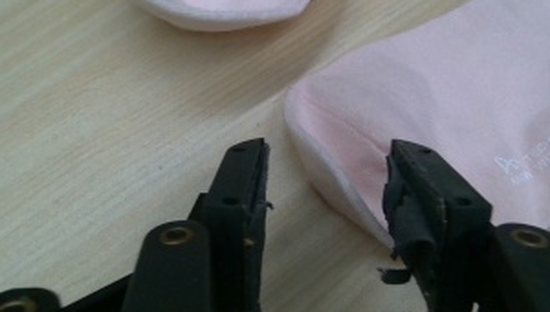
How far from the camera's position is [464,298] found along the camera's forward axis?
7.4 cm

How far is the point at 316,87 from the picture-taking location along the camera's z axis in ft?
0.389

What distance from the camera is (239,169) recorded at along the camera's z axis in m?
0.088

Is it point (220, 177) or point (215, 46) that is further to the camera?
point (215, 46)

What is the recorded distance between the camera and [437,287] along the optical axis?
7.4 cm

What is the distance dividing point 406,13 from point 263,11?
0.203 ft

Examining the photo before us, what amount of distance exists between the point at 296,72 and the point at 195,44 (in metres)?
0.037

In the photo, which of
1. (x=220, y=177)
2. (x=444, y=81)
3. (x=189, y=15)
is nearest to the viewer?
(x=220, y=177)

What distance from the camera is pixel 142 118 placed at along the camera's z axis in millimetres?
134

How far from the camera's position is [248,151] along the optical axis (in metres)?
0.096

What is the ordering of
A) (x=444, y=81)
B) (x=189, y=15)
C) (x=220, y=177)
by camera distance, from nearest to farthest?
(x=220, y=177)
(x=189, y=15)
(x=444, y=81)

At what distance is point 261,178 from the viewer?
92 millimetres

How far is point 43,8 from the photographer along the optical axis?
14.9cm

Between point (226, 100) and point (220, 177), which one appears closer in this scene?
point (220, 177)

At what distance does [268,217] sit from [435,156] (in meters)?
0.055

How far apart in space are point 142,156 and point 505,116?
12.1cm

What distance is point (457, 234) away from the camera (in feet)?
0.232

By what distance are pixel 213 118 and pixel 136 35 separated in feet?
0.143

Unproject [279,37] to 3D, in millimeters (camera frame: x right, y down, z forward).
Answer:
(2, -43, 144)

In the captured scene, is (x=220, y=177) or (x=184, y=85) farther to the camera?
(x=184, y=85)

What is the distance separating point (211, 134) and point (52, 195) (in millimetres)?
52

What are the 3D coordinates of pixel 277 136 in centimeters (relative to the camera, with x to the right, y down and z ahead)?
(0.1, -0.6, 13.1)

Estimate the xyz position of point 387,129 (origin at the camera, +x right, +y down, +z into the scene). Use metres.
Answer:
(0.031, -0.007, 0.109)
